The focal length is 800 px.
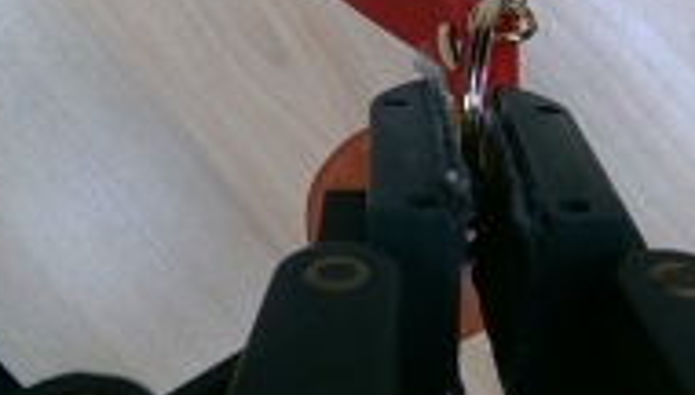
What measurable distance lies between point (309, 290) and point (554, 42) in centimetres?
22.4

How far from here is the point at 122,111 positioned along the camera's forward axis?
0.865 feet

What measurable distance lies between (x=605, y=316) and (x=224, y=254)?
8.26 inches

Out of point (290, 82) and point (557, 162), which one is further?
point (290, 82)

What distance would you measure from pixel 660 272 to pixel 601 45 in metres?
0.22

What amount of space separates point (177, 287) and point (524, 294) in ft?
0.69

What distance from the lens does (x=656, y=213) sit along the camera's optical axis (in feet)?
0.95

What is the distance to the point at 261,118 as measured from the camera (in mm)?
269

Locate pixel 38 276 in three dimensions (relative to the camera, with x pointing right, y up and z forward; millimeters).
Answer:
(-101, -25, 272)

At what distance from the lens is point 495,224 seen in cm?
9.1

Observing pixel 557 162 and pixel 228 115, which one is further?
pixel 228 115

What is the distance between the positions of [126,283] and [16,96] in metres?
0.07

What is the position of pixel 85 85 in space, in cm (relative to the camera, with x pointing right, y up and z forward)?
(-8.4, 3.7, 26.1)

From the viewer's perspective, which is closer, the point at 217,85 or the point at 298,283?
the point at 298,283

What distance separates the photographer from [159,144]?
26.7 centimetres

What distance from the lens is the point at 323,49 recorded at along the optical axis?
266 mm

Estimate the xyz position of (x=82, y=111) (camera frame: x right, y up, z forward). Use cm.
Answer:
(-8.6, 2.8, 26.2)

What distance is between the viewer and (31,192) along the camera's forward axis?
0.872 ft

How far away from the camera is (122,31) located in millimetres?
259

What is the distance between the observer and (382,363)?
63 millimetres
